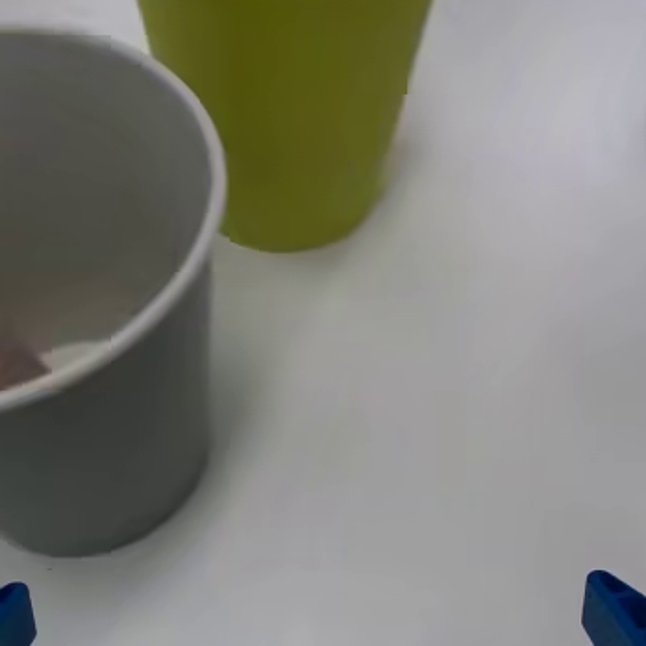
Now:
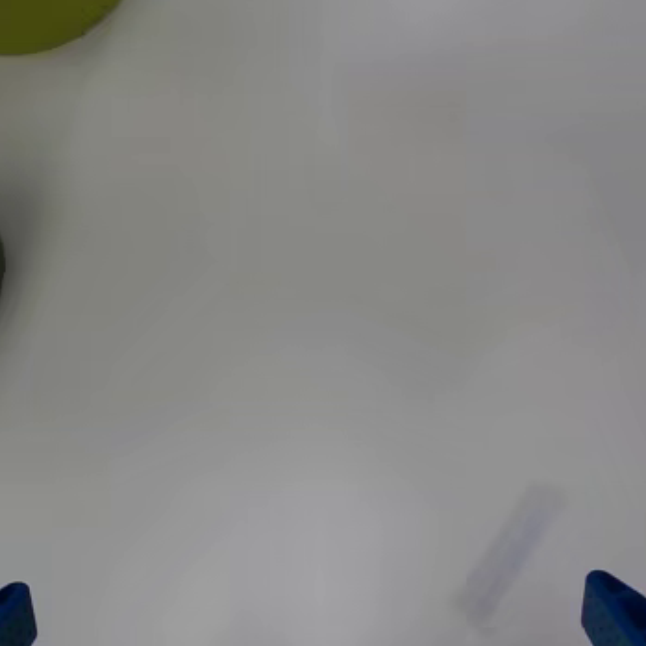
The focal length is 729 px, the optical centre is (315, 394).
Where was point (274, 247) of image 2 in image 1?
[470, 509]
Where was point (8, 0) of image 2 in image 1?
[277, 207]
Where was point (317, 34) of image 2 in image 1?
[543, 304]
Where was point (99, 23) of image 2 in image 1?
[342, 235]
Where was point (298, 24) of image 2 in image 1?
[527, 290]
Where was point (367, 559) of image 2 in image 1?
out of view
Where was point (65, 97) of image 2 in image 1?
[298, 298]
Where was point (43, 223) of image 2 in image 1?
[254, 419]
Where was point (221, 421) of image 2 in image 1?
out of view
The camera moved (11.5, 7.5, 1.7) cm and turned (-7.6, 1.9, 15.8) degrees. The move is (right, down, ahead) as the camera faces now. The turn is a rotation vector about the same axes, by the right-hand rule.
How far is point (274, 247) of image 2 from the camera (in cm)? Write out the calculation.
Match in image 1: (470, 509)
Lens distortion: small
Corrected for the turn = (470, 509) rotated by (7.6, -1.9, -15.8) degrees = (456, 370)
Shift in x = 456 − 274 = 182 px
Pixels from centre = 456 − 315 = 141 px
Depth = (focal length × move right − pixels from centre × move ahead) / shift = (729 × 11.5 − 141 × 1.7) / 182 = (8383.5 − 239.7) / 182 = 8143.8 / 182 = 44.7 cm
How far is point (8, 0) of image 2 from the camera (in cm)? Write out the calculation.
Match in image 1: (277, 207)
Lens distortion: small
Corrected for the turn = (277, 207) rotated by (7.6, -1.9, -15.8) degrees = (185, 122)
Shift in x = 185 − 8 = 177 px
Pixels from centre = 185 − 315 = -130 px
Depth = (focal length × move right − pixels from centre × move ahead) / shift = (729 × 11.5 − (-130) × 1.7) / 177 = (8383.5 − (-221)) / 177 = 8604.5 / 177 = 48.6 cm
